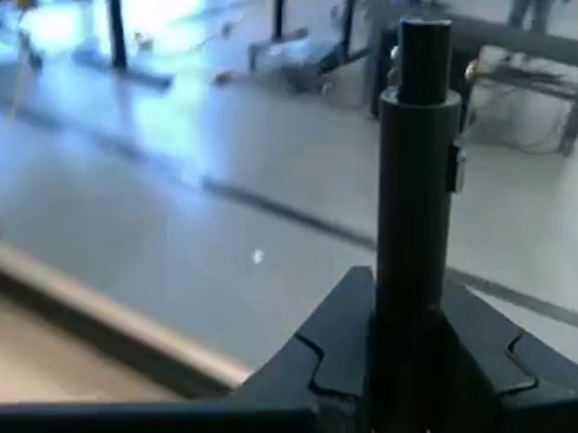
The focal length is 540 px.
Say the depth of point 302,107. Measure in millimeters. 3111 millimeters.
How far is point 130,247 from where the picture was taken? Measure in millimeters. 1991 millimeters.
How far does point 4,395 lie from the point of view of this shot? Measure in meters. 0.382 meters.
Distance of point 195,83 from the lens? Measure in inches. 130.0 inches.
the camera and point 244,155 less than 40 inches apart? Nope.
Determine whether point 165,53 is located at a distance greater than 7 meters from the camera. Nope.
